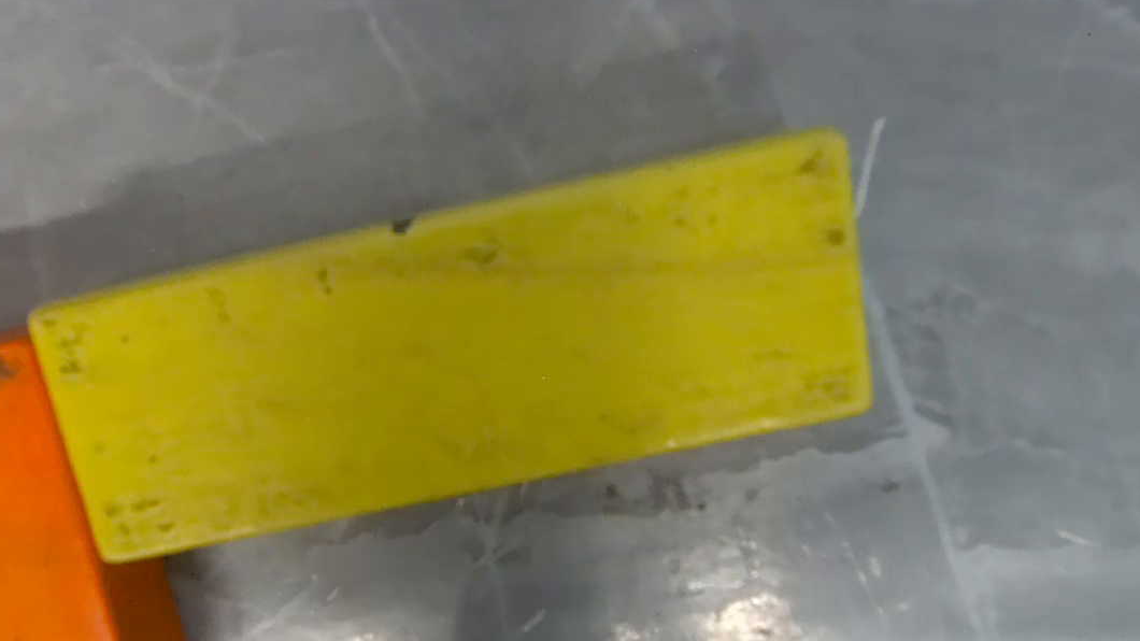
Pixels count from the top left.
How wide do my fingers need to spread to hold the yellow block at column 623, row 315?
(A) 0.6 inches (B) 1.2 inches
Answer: B
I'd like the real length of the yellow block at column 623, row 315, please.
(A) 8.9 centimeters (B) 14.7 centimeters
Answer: A
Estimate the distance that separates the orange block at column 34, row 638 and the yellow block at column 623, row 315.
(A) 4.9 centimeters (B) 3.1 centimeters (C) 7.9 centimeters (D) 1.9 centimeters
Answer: C
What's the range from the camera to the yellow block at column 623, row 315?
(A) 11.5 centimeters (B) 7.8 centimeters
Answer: B
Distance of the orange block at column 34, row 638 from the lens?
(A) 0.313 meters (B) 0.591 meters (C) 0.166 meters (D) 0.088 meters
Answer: D
